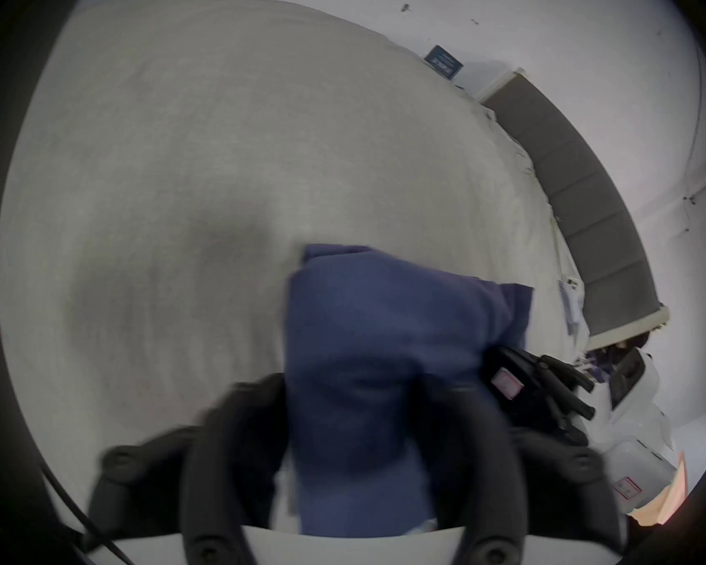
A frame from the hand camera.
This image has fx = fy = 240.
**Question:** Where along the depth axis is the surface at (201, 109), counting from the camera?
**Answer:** About 11.8 cm

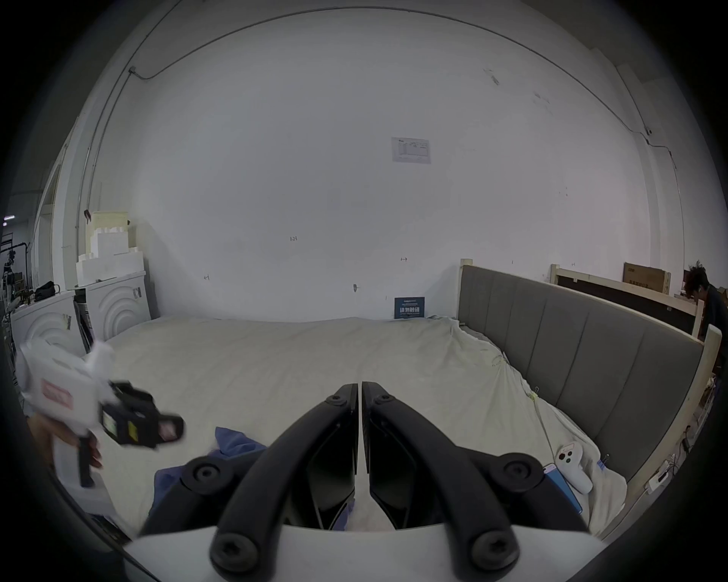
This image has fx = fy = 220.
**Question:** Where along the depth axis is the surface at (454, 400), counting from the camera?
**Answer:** About 49.4 cm

